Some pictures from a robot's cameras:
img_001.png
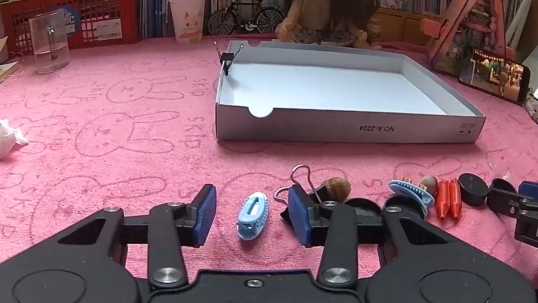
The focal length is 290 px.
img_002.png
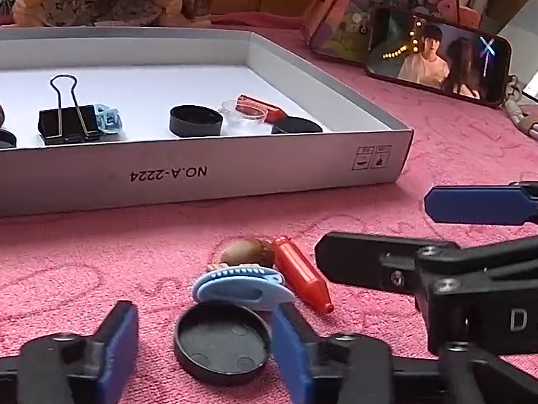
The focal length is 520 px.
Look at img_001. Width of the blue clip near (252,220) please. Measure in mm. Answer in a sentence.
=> Width-wise, the blue clip near (252,220) comes in at 18 mm.
